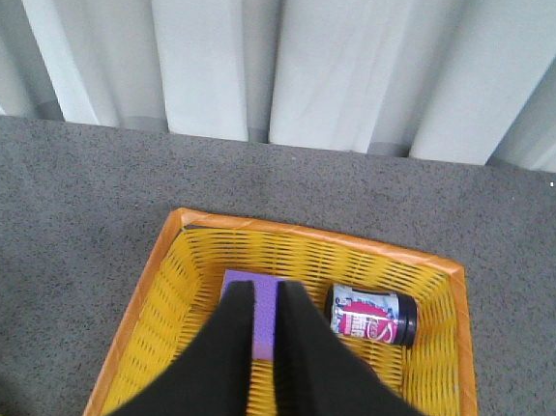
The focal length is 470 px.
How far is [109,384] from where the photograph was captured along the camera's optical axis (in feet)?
1.182

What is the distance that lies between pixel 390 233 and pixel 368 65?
185 millimetres

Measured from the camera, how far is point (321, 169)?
23.08 inches

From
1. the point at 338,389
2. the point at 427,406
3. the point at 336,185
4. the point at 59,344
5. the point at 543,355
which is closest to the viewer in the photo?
the point at 338,389

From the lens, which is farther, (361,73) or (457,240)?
(457,240)

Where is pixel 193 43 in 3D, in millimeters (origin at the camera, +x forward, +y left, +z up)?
(484, 86, 168)

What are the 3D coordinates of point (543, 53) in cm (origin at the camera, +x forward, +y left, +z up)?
(45.7, -25.0, 14.6)

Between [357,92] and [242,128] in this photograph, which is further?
[242,128]

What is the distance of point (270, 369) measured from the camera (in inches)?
17.41

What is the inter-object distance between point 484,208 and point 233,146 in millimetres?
311

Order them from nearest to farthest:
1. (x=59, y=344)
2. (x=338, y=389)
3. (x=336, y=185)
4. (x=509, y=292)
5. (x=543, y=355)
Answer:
(x=338, y=389), (x=59, y=344), (x=543, y=355), (x=509, y=292), (x=336, y=185)

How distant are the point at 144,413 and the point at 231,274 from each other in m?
0.361

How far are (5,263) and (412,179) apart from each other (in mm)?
465

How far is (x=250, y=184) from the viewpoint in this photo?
0.565 m

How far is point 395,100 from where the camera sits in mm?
569

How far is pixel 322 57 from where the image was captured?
483 millimetres

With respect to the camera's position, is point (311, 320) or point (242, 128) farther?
point (242, 128)

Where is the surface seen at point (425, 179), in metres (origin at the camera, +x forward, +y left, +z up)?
(0.591, -0.181, 0.036)

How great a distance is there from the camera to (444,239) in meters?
0.543

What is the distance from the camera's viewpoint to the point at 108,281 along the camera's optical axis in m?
0.482

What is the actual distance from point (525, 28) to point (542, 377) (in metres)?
0.326

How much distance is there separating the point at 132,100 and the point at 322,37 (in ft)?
0.876

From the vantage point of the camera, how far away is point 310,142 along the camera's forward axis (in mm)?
595
